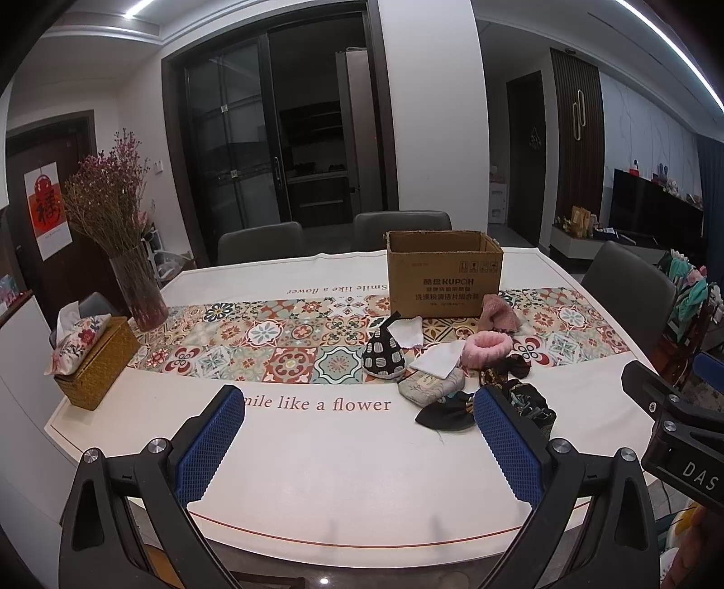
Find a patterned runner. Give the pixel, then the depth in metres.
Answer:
[271, 340], 0.577 metres

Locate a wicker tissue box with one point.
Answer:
[92, 357]

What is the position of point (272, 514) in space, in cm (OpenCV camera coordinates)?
(-10.9, 26.0, 26.9)

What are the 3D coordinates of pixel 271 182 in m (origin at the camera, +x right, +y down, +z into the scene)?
(-0.597, -0.859, 1.702)

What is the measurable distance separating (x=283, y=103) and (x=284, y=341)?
3.770m

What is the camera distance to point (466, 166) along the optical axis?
4.779ft

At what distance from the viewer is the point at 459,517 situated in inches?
9.69

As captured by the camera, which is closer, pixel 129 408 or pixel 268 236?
pixel 129 408

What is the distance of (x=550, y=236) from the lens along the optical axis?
2.336 m

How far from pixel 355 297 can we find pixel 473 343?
33.7cm

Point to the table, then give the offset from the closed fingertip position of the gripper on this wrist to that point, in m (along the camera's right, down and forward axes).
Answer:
(316,471), offset (-0.057, 0.184, 0.193)

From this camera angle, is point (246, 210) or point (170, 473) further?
point (246, 210)

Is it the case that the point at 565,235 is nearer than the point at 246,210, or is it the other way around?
the point at 246,210

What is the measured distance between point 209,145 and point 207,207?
1.612ft

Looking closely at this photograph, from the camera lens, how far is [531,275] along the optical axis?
718mm

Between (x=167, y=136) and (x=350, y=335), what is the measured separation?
6.714ft

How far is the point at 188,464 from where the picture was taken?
0.205ft

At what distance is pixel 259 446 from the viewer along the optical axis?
1.181 ft

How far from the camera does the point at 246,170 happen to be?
1.648 metres

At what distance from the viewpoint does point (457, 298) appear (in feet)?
1.798
